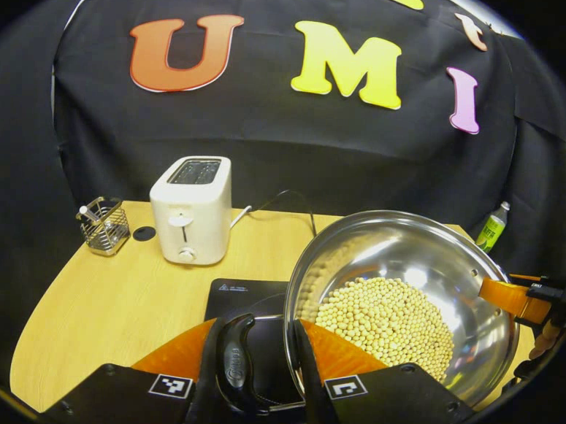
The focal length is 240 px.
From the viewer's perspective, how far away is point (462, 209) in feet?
2.54

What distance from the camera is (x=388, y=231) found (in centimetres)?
23.4

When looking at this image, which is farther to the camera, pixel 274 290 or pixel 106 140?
pixel 106 140

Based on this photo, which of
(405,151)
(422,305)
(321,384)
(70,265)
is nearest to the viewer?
(321,384)

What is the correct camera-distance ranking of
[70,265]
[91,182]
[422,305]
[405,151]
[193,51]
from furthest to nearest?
[405,151]
[91,182]
[193,51]
[70,265]
[422,305]

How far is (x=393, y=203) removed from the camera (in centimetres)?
73.1

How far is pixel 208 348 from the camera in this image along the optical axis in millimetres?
91

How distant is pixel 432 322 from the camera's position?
189 mm

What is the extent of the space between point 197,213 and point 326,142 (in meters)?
0.44

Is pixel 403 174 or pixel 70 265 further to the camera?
pixel 403 174

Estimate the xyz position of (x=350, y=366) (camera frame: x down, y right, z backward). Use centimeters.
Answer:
(7.3, 3.0, -7.5)

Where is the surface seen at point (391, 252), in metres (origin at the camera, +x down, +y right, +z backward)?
(0.050, 0.123, -0.239)

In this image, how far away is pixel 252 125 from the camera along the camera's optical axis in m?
0.57

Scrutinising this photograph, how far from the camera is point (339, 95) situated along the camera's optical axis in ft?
1.85

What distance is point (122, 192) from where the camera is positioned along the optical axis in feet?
1.88

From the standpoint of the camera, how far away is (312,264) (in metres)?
0.18

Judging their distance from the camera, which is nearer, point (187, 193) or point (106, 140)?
point (187, 193)

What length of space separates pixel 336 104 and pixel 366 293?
56.4 centimetres

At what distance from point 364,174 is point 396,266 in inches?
19.37

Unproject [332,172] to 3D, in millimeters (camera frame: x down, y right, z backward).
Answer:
(-130, 145, -660)

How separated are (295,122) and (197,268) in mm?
472

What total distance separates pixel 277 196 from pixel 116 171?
1.577 feet

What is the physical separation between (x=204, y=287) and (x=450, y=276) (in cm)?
35.3
